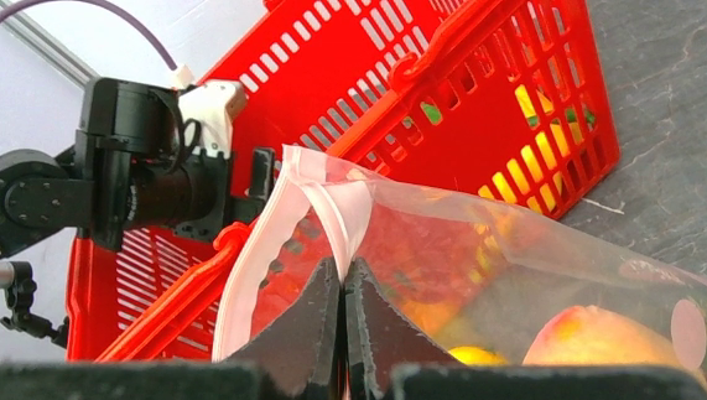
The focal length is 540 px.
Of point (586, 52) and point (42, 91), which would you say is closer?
point (586, 52)

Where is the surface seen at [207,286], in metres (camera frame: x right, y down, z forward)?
(-0.086, 0.051, 0.314)

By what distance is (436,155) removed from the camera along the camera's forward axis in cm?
36.4

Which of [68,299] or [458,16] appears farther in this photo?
[68,299]

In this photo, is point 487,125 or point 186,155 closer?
point 487,125

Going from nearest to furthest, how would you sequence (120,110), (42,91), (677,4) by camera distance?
(120,110), (677,4), (42,91)

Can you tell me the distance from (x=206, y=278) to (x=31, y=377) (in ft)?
0.957

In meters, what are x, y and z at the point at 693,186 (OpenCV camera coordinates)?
(0.271, -0.011, 0.424)

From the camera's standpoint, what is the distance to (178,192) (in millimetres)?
448

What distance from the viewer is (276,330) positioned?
9.2cm

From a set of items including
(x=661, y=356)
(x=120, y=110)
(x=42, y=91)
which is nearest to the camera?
(x=661, y=356)

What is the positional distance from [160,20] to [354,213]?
836 millimetres

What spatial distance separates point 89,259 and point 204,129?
0.151 meters

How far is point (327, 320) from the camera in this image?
97 mm

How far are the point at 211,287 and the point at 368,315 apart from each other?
0.236 metres

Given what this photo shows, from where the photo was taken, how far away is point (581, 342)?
21.4 centimetres

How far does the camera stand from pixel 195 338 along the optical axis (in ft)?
1.094

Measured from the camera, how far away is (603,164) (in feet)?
1.501

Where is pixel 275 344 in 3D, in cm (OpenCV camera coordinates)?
(-1.2, 2.3, 8.5)

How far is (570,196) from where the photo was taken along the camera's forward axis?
459 mm

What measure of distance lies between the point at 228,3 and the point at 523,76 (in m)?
0.578

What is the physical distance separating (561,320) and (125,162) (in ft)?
1.058

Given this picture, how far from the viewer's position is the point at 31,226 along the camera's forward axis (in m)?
0.354
